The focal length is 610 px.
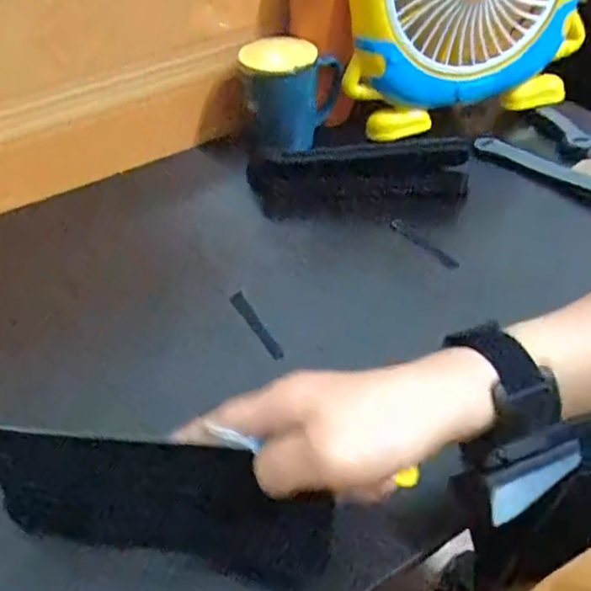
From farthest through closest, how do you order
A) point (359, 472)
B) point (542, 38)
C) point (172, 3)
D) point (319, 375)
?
point (542, 38), point (172, 3), point (319, 375), point (359, 472)

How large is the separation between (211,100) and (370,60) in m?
0.19

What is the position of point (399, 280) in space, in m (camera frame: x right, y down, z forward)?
(0.122, -0.017, 0.715)

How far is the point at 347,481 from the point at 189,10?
48.9 centimetres

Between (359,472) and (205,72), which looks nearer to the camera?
(359,472)

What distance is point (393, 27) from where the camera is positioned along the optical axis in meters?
0.60

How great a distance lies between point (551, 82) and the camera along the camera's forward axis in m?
0.67

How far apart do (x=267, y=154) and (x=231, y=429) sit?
1.191ft

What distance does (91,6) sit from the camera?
21.23 inches

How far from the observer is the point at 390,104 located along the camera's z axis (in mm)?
645

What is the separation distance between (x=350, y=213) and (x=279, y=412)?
361 mm

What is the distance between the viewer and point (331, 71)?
24.60 inches

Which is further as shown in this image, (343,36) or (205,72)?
(205,72)

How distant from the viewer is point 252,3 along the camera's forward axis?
23.56 inches

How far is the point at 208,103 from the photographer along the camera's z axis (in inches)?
27.58

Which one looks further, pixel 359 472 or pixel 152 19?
pixel 152 19

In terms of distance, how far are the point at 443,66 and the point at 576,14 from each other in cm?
16.1

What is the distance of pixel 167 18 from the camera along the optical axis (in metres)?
0.58

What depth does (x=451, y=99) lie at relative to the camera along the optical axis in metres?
0.65

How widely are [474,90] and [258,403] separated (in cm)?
48.1

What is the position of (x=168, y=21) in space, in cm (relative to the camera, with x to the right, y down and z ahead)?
(-12.1, -26.1, 58.3)

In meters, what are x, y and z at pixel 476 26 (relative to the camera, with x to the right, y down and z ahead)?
(0.182, -0.270, 0.615)

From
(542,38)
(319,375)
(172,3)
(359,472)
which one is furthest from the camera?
(542,38)
